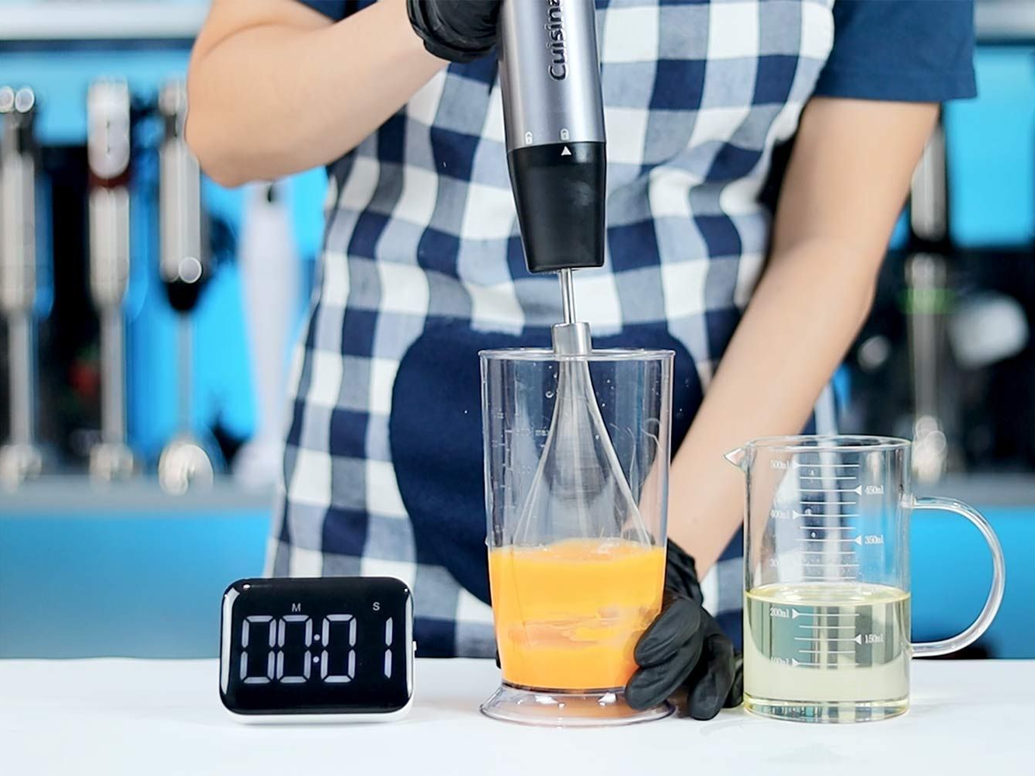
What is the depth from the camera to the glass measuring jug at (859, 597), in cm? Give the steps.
Opposite edges: (865, 435), (865, 722)
Actual size across the view ≈ 13.6 cm
Size in pixels = 722 − 435 = 287 px
Focal length ≈ 1500 px
Distance = focal length × actual size / size in pixels = 1500 × 13.6 / 287 = 71.1 cm
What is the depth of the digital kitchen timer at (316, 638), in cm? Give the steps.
Opposite edges: (219, 646), (414, 646)
Actual size across the view ≈ 9.5 cm
Size in pixels = 414 − 219 = 195 px
Distance = focal length × actual size / size in pixels = 1500 × 9.5 / 195 = 73.1 cm
